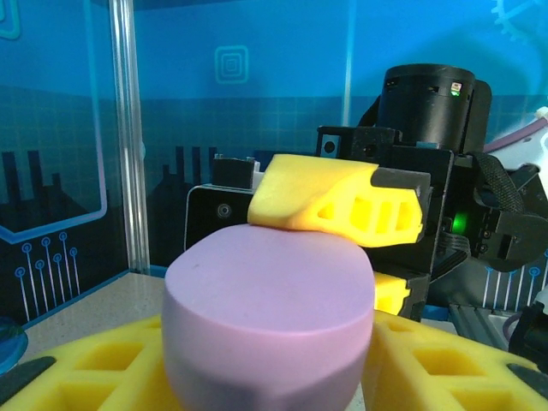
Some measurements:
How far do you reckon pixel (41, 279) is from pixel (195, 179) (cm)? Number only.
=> 36.2
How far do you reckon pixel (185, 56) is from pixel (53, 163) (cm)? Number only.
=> 34.9
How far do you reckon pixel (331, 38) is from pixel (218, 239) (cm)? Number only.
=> 66.6
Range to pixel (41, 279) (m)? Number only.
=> 0.623
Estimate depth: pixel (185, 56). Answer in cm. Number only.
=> 72.9
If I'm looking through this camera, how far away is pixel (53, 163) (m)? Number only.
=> 0.629
